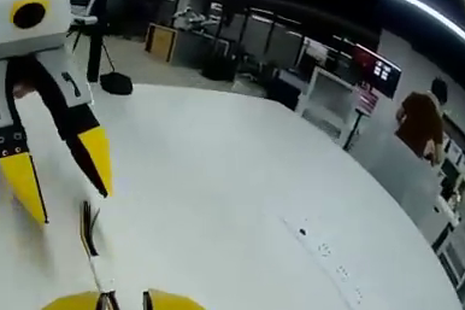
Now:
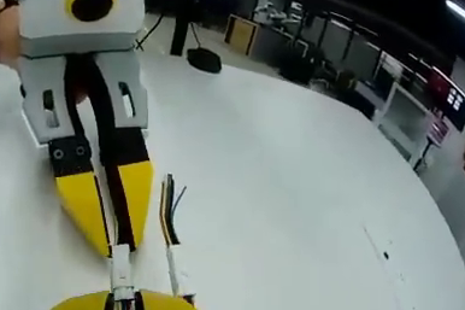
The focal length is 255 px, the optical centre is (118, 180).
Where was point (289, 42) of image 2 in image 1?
[210, 43]
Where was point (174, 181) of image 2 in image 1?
[90, 207]
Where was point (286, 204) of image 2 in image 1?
[192, 207]
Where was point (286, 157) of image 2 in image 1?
[193, 165]
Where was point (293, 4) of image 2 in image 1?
[212, 5]
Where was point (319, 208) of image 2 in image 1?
[227, 204]
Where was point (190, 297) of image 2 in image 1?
[112, 293]
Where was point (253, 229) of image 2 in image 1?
[162, 233]
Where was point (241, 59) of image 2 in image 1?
[161, 67]
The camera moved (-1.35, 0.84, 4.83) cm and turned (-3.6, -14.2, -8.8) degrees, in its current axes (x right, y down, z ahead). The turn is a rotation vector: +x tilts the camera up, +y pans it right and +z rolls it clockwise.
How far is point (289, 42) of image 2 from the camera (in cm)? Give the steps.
In image 1: (210, 43)
Lens distortion: too large to triangulate
Estimated depth ≈ 338.1 cm
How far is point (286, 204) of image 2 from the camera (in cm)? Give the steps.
In image 1: (192, 207)
Lens distortion: too large to triangulate
Estimated depth ≈ 20.0 cm
